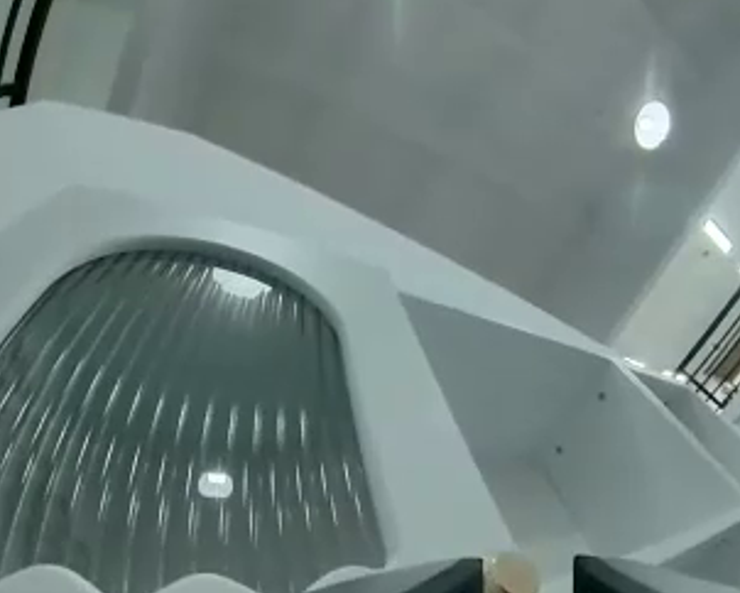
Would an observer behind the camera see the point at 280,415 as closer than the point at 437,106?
Yes

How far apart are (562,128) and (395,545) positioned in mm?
4805

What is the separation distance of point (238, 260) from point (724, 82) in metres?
6.087

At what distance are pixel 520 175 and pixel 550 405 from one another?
4260 millimetres

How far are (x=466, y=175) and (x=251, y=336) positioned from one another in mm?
4341

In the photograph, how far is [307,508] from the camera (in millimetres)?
139

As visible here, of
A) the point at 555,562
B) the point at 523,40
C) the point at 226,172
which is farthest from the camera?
the point at 523,40

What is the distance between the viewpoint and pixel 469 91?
3.757 metres

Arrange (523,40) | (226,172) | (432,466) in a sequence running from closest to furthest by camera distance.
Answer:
(432,466) < (226,172) < (523,40)

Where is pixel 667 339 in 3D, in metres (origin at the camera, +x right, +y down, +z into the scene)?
(4.510, 0.494, 4.451)

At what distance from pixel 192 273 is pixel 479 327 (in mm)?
306

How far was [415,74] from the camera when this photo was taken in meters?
3.684

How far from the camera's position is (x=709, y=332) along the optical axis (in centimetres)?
341.8

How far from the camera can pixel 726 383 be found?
2989mm

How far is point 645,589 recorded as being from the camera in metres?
0.054

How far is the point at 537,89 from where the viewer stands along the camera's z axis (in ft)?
12.148

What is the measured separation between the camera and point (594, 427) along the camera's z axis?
1.641 feet

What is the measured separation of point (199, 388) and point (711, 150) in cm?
625.6

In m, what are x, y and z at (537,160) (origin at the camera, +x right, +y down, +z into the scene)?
(1.843, -1.702, 4.093)

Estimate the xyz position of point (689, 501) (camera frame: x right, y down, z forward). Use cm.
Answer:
(39.6, 26.2, 30.4)

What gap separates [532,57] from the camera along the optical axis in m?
3.550

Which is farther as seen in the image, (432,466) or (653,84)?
(653,84)

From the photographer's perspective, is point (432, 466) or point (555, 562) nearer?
point (432, 466)
